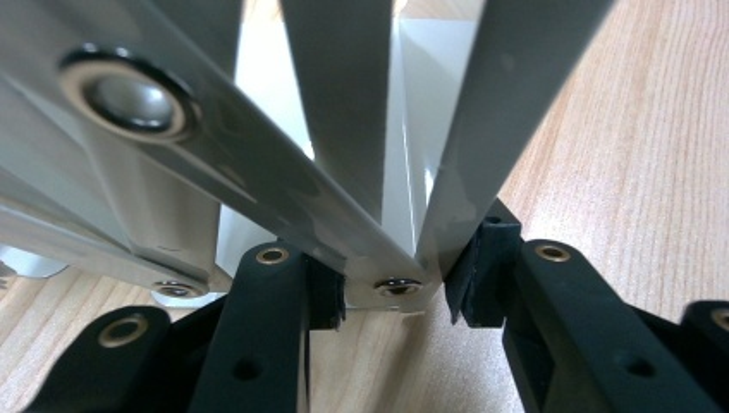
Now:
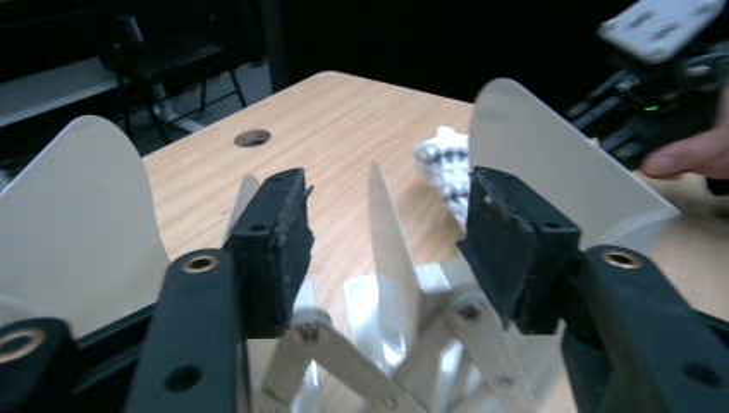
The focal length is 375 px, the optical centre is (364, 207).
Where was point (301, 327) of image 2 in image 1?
moved
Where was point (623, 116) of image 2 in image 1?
out of view
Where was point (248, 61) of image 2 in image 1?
out of view
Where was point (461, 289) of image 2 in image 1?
moved
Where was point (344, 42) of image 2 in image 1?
out of view
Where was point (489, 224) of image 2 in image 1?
on the gripper
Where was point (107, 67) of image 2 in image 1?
out of view
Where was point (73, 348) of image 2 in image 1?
on the gripper
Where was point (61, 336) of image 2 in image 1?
on the gripper
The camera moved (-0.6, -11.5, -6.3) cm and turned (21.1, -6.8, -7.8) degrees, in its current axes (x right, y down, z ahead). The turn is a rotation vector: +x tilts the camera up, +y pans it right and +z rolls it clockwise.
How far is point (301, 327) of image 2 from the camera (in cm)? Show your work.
Match in image 1: it moved, so can't triangulate
Depth by eye ≈ 9.2 cm
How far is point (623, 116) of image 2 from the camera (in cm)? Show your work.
Match in image 1: out of view, so can't triangulate
Depth by eye ≈ 29.2 cm
